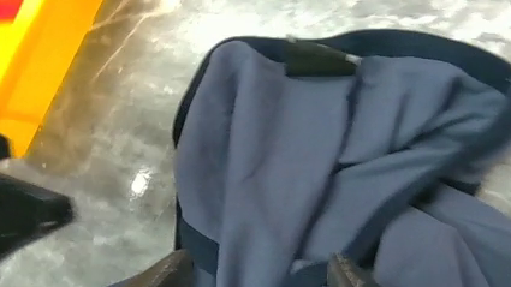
<question>Suppose the gripper extends 30 mm forward. Do the fingertips end up beyond the point level with the navy cloth at (362, 163)?</question>
<answer>no</answer>
<question>So, are my fingers currently right of the navy cloth at (362, 163)?</question>
<answer>no</answer>
